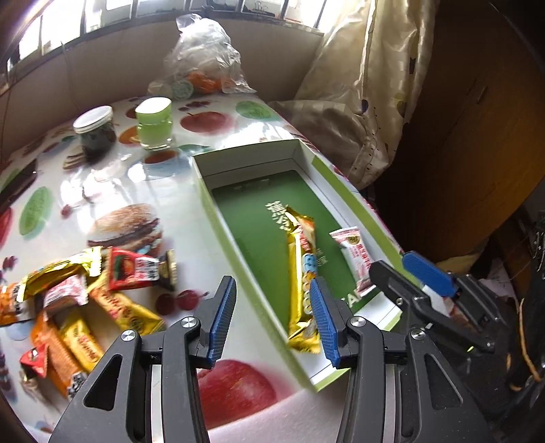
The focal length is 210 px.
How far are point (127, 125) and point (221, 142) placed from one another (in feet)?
0.66

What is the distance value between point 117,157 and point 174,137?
3.80 inches

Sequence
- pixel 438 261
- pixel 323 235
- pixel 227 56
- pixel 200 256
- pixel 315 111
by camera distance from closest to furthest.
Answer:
1. pixel 200 256
2. pixel 323 235
3. pixel 227 56
4. pixel 315 111
5. pixel 438 261

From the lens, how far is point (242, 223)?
0.694 ft

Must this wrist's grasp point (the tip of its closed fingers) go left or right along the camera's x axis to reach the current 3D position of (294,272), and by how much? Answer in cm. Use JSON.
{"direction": "right", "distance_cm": 2.0}

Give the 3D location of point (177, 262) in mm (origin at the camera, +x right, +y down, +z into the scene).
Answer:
(-85, 30, 177)

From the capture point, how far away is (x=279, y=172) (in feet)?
0.88

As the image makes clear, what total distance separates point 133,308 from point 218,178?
0.560 feet

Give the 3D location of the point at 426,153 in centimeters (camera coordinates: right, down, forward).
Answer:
(62.8, -30.7, 63.5)

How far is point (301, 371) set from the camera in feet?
0.40

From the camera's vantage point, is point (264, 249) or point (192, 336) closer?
point (192, 336)

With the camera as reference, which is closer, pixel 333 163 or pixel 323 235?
pixel 323 235

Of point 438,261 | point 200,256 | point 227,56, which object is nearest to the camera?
point 200,256

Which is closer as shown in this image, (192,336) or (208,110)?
(192,336)

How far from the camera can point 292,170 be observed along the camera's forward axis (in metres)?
0.28

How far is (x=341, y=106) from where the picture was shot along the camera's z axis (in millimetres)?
520

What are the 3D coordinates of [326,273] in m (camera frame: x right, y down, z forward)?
(0.054, 0.044, 0.199)

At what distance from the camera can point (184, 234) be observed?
7.59 inches

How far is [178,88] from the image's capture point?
34.6 cm

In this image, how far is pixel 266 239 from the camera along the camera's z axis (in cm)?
20.7

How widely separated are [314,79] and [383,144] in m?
0.30

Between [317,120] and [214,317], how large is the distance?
1.959ft

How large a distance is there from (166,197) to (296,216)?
5.73 inches

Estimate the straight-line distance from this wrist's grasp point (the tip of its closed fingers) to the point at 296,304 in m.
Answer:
0.04

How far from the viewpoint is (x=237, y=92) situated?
383mm

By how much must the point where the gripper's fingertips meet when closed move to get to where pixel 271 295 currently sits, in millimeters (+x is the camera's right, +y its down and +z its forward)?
(1, 23, 46)

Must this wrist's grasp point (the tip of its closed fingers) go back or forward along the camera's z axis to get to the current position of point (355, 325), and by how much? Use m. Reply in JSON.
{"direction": "back", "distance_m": 0.057}
